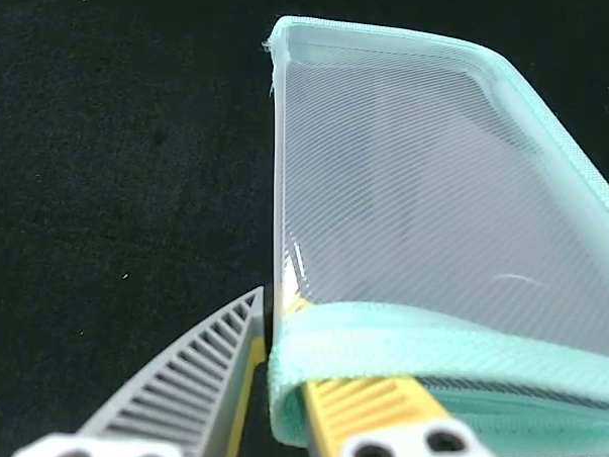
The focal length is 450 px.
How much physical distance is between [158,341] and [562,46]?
11.89 inches

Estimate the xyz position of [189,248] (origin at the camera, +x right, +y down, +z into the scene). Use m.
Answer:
(-0.062, 0.011, 0.247)

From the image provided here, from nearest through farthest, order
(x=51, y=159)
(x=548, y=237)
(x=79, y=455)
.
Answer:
(x=79, y=455), (x=548, y=237), (x=51, y=159)

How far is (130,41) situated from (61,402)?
0.749 ft

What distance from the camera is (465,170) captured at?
0.741 feet

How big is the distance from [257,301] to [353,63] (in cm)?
19.0

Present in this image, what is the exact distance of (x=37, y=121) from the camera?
28.9 cm

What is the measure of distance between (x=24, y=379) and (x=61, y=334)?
0.026 meters

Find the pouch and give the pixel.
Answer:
(421, 192)

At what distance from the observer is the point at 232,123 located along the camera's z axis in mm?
279

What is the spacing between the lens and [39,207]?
0.263 metres

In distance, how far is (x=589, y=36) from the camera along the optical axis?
294mm

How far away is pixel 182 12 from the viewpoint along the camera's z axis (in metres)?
0.319

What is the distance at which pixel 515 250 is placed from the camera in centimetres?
19.7

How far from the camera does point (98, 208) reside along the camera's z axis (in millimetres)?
261

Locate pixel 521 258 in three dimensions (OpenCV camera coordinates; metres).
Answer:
(0.093, 0.013, 0.194)

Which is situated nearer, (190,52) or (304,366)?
(304,366)

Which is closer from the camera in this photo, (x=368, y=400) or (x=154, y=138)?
(x=368, y=400)
